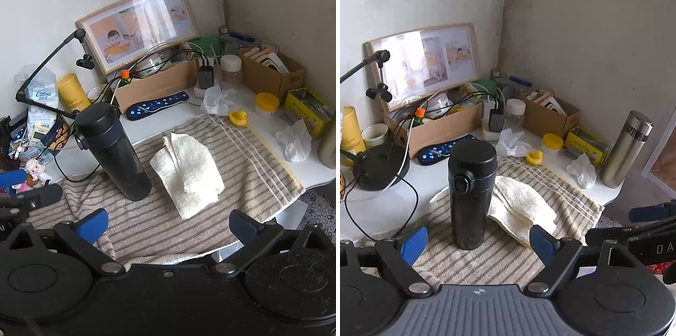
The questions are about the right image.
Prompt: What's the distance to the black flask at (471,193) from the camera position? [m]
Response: It's about 0.250 meters away.

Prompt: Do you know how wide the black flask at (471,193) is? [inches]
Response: Approximately 2.2 inches.

